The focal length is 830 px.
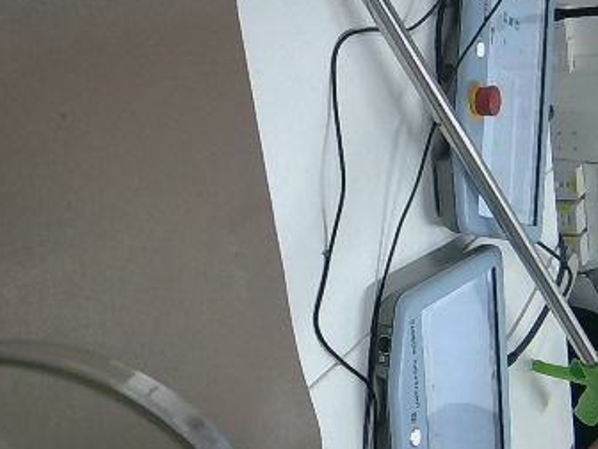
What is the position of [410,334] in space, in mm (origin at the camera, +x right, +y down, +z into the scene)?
(93, 92, 707)

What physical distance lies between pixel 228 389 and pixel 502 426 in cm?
54.9

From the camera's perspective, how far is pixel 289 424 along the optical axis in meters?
0.45

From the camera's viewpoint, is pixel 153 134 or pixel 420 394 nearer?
pixel 153 134

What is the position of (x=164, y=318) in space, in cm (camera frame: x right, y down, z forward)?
(-6.0, 4.2, 36.7)

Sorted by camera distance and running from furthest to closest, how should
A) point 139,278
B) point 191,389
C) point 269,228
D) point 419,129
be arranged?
point 419,129 → point 269,228 → point 191,389 → point 139,278

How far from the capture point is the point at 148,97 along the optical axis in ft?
1.15

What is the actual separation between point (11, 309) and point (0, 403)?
9.0 centimetres

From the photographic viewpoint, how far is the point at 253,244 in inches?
16.18

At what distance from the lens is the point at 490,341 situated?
0.85 meters

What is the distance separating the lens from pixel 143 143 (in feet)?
1.15

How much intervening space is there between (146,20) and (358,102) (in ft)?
1.13

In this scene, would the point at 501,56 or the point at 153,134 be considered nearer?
the point at 153,134

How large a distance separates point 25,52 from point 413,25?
47.7 centimetres

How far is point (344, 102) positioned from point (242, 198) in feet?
0.90

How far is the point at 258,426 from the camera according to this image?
42.7 centimetres

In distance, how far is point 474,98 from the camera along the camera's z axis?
766 millimetres

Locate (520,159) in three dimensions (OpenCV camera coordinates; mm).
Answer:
(229, -68, 878)

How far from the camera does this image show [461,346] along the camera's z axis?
31.36 inches

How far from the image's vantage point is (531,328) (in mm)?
985

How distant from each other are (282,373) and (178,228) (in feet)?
0.36

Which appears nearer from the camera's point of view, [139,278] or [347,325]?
[139,278]

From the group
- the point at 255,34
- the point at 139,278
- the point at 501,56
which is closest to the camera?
the point at 139,278
